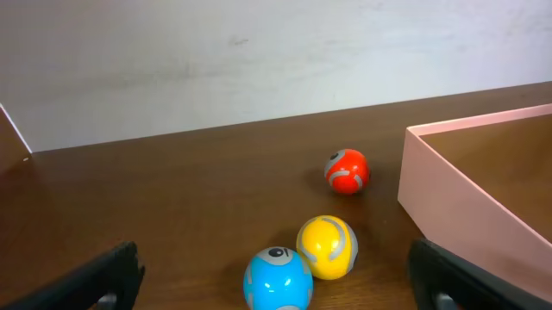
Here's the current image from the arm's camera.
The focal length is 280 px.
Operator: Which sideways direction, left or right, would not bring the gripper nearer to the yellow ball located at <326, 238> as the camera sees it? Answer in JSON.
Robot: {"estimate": "left"}
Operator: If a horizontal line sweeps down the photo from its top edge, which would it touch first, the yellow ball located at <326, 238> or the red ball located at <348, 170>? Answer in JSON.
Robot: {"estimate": "the red ball"}
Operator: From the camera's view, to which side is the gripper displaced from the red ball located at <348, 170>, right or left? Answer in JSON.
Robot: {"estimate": "left"}
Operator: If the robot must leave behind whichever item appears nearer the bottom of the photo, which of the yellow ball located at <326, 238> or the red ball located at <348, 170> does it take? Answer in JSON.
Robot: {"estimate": "the red ball"}
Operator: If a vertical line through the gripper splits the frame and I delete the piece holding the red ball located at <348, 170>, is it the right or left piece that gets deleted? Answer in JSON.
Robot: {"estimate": "right"}
